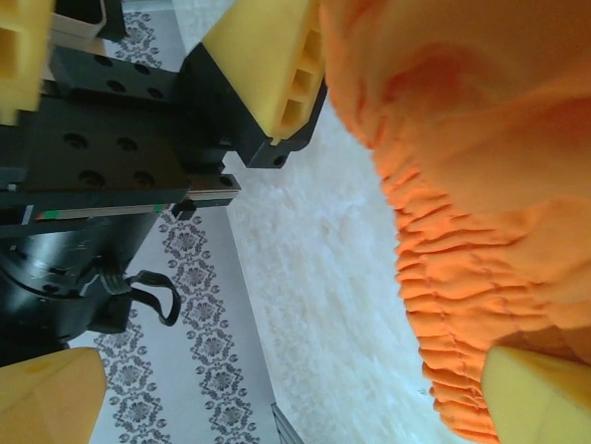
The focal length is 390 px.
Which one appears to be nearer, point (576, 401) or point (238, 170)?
point (576, 401)

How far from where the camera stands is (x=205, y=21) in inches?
16.78

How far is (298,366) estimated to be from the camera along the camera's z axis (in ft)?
1.355

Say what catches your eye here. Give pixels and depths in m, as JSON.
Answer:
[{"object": "elastic waistband", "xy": [453, 275], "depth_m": 0.097}]

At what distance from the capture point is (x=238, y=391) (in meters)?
0.646

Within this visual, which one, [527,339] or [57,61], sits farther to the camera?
[57,61]

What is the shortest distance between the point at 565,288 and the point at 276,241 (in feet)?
1.012

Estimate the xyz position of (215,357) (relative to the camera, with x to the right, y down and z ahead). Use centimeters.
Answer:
(-13.1, 22.2, 64.0)

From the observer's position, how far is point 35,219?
0.106m

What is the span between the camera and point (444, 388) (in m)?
0.111

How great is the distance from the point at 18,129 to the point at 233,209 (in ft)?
1.507

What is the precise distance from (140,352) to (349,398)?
431mm

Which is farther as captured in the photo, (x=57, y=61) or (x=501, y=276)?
(x=57, y=61)

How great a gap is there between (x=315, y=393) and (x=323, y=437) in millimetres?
52

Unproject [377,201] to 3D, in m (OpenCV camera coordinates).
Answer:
(0.039, -0.010, 0.187)

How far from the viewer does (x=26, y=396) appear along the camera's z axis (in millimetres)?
68

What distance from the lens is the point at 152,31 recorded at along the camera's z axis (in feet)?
2.162

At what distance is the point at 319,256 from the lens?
27.7 centimetres
